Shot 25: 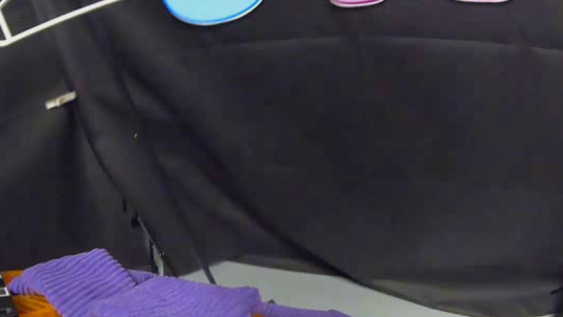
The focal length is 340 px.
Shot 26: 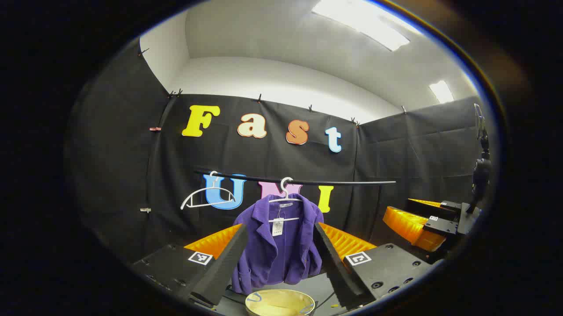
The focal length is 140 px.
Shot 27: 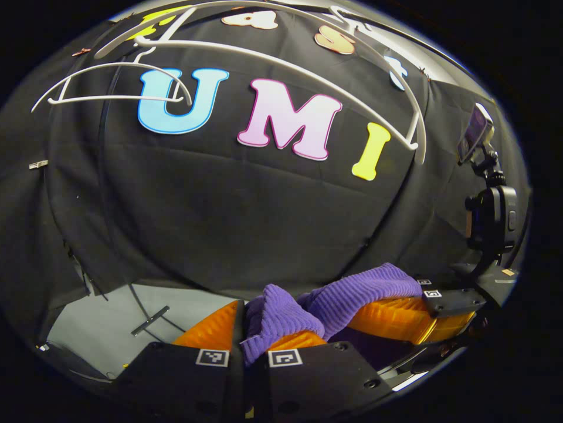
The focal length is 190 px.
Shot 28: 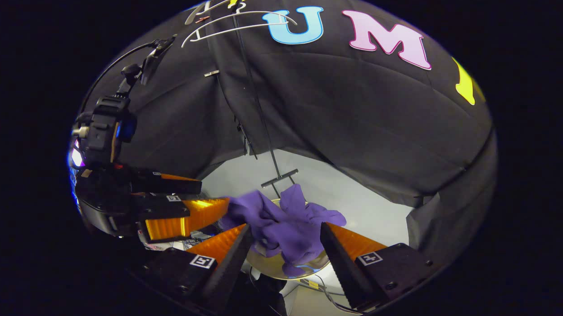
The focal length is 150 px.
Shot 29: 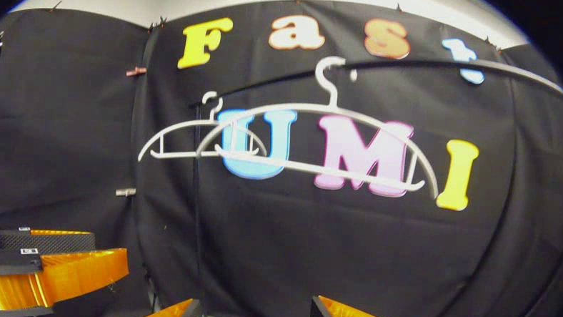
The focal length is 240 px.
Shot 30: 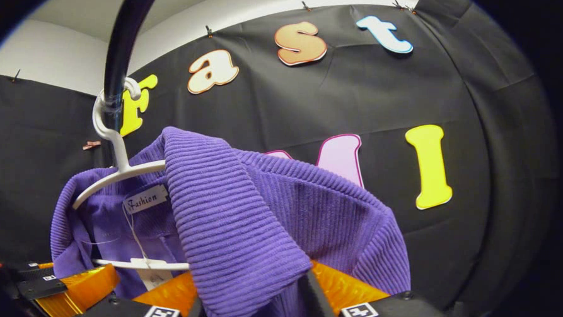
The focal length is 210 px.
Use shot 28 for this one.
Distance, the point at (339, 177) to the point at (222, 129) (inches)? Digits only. 38.8
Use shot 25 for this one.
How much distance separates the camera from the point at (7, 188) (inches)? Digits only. 32.1
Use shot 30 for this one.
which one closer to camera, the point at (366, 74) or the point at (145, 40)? point at (366, 74)
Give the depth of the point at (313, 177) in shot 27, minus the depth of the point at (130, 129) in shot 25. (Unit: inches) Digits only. -10.7
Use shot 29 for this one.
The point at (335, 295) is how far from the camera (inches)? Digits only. 31.0
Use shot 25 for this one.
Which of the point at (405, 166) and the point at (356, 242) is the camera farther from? point at (356, 242)
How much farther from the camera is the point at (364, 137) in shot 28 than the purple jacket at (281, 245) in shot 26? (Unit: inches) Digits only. 5.2
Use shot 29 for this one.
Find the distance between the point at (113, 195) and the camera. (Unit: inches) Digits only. 33.0
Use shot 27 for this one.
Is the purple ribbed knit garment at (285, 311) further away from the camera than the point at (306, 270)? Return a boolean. False
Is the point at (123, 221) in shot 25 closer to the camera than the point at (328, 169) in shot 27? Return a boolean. False
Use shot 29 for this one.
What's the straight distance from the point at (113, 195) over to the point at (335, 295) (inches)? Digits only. 44.4
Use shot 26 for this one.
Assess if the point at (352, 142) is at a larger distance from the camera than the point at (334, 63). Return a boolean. False
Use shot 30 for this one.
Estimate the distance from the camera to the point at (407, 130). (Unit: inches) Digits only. 21.2
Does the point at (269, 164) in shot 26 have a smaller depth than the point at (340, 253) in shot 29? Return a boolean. False
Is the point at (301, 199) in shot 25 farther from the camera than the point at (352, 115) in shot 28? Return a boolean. True
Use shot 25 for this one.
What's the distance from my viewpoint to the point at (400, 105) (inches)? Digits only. 24.3
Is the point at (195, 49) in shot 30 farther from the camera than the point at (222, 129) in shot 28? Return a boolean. False
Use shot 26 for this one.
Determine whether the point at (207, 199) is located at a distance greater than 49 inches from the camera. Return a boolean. False
